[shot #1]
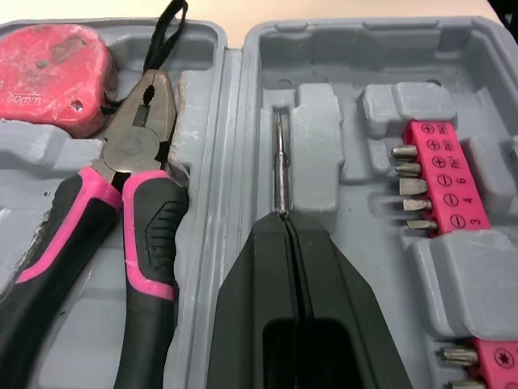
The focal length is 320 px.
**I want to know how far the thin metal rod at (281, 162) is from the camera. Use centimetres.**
The thin metal rod at (281, 162) sits about 11.9 centimetres away.

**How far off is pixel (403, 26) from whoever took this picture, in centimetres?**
14.6 centimetres from the camera.

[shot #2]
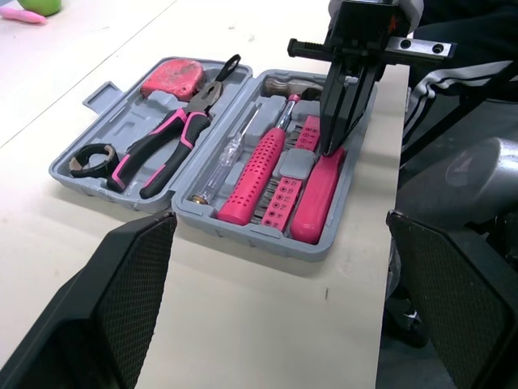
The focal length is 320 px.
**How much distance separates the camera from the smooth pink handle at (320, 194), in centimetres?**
I'd say 22.5 centimetres.

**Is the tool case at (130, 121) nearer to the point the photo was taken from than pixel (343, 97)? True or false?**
False

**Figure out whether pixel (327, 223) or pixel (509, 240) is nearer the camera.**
The nearer one is pixel (327, 223).

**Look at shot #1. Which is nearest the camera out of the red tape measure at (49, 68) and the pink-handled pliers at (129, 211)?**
The pink-handled pliers, it seems.

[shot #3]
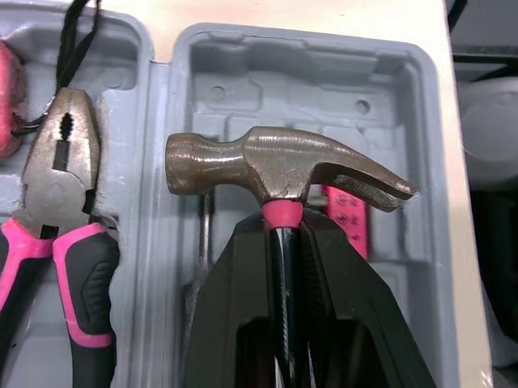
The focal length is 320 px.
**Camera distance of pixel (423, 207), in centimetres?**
The camera is 14.3 centimetres from pixel (423, 207).

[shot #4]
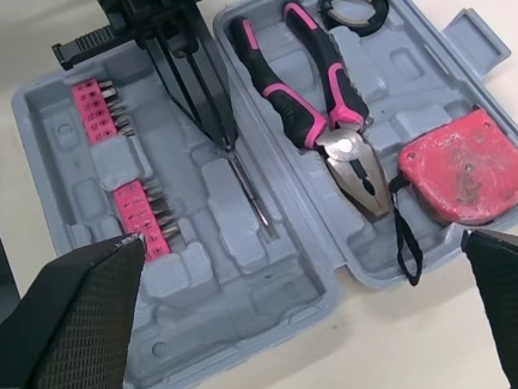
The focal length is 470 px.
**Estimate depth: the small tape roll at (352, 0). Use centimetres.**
31.5 centimetres.

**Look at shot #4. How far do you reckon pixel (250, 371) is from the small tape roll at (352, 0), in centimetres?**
Close to 24.3 centimetres.

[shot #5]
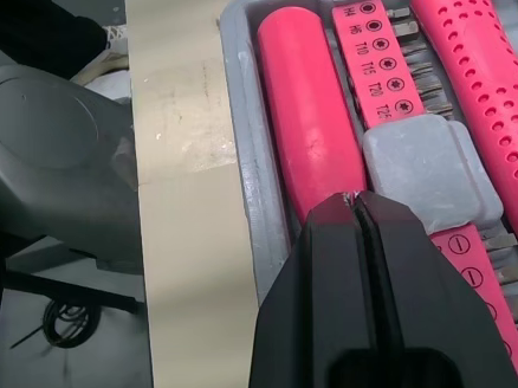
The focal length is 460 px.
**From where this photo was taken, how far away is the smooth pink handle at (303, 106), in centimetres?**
I'd say 12.5 centimetres.

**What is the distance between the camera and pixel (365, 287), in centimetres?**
Somewhere near 6.6 centimetres.

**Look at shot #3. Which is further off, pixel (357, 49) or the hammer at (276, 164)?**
Pixel (357, 49).

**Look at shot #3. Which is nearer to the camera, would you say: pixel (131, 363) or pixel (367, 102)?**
pixel (131, 363)

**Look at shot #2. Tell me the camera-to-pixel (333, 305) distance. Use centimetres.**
About 19.3 centimetres.

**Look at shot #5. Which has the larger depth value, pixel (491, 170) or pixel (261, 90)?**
That's pixel (261, 90).

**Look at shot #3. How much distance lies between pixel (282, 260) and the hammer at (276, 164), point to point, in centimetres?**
My estimate is 2.8 centimetres.

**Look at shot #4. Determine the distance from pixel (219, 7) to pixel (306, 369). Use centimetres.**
Around 24.5 centimetres, point to point.

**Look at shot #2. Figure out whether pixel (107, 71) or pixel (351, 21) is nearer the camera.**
The closer one is pixel (351, 21).

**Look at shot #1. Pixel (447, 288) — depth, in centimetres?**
It's 9.4 centimetres away.

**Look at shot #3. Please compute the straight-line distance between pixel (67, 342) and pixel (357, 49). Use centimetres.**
Close to 17.5 centimetres.

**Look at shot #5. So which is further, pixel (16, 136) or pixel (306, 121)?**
Pixel (16, 136) is further away.

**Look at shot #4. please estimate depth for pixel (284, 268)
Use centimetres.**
Around 24.1 centimetres.

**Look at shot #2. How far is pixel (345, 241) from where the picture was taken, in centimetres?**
That's 22.0 centimetres.

